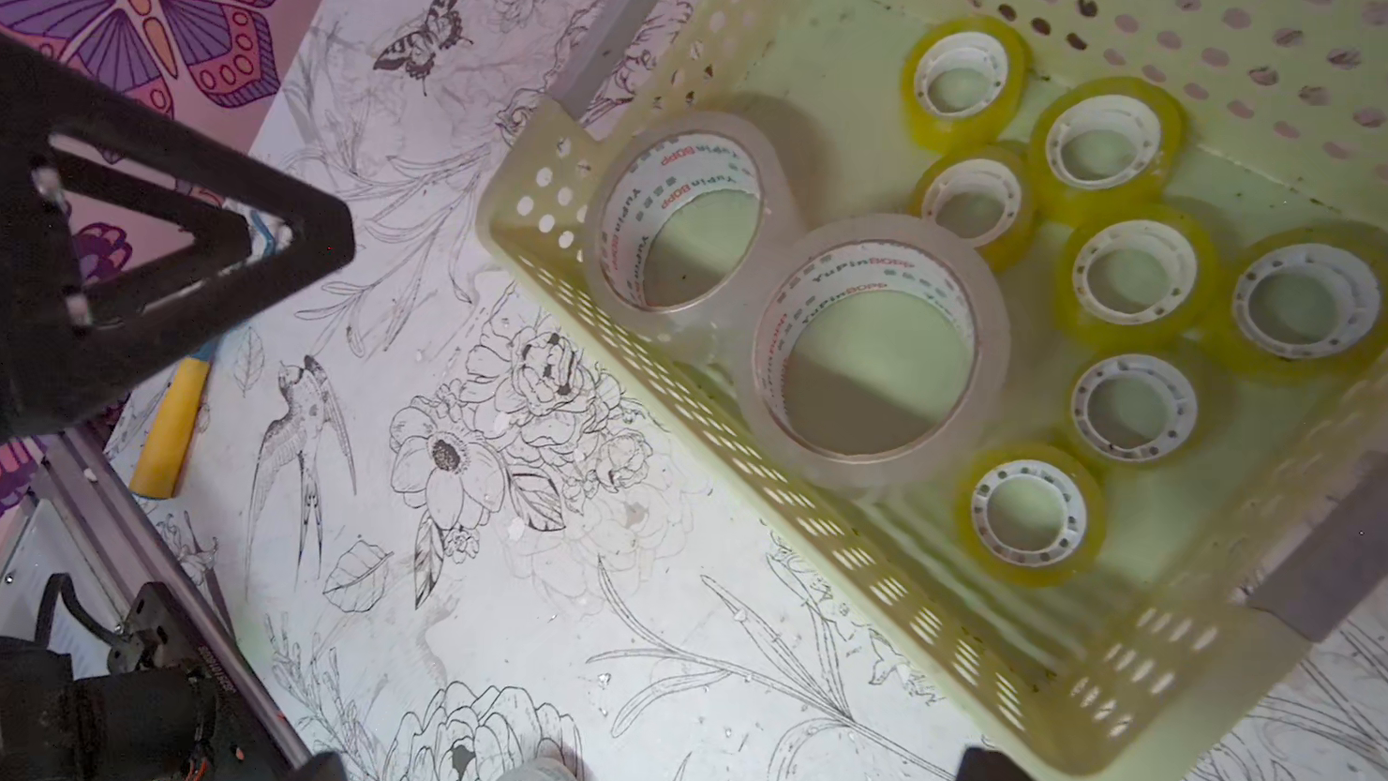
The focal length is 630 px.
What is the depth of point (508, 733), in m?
0.324
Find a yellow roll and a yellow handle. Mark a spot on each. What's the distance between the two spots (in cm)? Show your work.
Yellow roll: at (981, 46), depth ≈ 26.8 cm
Yellow handle: at (169, 440), depth ≈ 46.6 cm
Offset in the image plane ≈ 52.1 cm
Depth offset = 46.6 - 26.8 = 19.8 cm
Total distance = sqrt(offset in the image plane^2 + depth offset^2) = sqrt(52.1^2 + 19.8^2) = 55.7 cm
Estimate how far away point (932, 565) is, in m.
0.252
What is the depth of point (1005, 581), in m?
0.240
